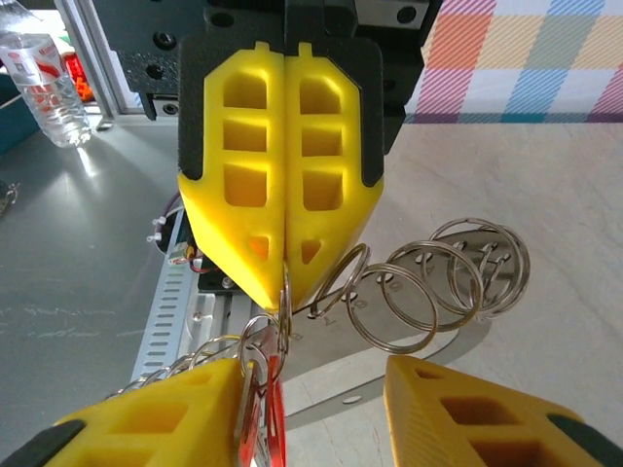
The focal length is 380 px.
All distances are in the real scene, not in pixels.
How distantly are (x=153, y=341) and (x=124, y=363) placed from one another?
0.107 ft

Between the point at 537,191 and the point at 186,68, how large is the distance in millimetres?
598

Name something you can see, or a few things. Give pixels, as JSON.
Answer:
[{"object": "silver-grey metal keyring", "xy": [409, 302]}]

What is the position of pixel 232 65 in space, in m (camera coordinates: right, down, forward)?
(-0.019, -0.042, 0.095)

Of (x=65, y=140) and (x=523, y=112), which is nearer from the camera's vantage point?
(x=65, y=140)

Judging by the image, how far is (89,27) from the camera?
1.927ft

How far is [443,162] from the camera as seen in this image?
60.6cm

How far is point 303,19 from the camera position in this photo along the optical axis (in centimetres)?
10.2

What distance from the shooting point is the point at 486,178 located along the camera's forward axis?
0.580 m

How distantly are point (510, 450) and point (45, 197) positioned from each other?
62.7cm

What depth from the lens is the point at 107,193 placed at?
54.4 centimetres

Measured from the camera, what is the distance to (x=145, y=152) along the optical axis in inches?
24.12

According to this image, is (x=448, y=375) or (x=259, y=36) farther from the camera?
(x=259, y=36)

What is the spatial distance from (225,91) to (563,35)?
76.5 cm

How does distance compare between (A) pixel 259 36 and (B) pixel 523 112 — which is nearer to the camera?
(A) pixel 259 36

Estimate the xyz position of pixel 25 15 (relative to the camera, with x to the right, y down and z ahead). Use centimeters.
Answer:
(-37.8, -29.6, 51.1)

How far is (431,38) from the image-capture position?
2.062 feet

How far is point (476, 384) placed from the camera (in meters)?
0.074
